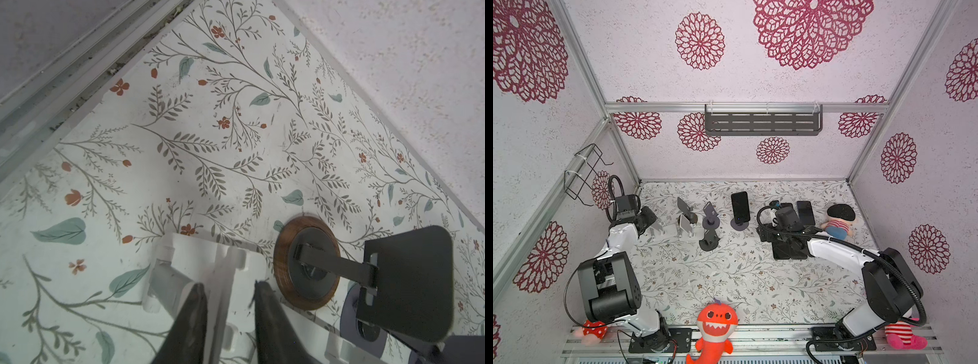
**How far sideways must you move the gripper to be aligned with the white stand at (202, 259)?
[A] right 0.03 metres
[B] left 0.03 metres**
B

